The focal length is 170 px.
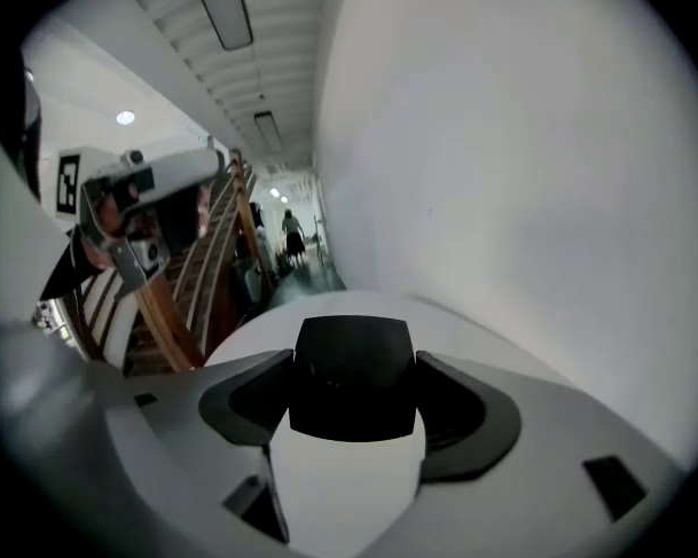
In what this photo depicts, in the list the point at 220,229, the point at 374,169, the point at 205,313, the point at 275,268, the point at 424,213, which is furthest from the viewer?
the point at 275,268

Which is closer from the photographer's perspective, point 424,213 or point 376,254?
point 424,213

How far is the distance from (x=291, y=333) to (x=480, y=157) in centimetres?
54.8

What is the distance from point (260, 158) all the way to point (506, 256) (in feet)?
14.047

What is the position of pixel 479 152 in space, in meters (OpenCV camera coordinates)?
(0.202, -0.193, 0.190)

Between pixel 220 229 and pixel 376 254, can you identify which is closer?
pixel 376 254

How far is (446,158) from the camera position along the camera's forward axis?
0.852 ft

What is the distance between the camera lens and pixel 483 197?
0.714 ft

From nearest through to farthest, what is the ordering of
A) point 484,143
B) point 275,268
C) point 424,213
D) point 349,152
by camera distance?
point 484,143 → point 424,213 → point 349,152 → point 275,268

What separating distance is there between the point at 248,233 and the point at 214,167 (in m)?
2.851

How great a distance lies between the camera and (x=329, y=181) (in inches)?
67.08

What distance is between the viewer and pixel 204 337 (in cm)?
116.8

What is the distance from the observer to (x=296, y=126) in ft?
7.051

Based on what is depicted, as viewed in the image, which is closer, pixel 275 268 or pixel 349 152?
pixel 349 152

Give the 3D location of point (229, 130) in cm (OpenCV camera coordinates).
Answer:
(-157.4, -192.4, 155.2)

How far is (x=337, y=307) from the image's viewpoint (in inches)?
20.70

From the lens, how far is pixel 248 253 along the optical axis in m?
2.556

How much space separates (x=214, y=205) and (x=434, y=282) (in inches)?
86.97

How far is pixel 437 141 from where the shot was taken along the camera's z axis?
263 millimetres

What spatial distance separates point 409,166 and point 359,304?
41.2 centimetres

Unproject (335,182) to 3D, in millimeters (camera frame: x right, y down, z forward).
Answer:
(-124, -851, 1406)

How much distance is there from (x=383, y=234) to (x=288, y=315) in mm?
474

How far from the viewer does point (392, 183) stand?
0.492 m
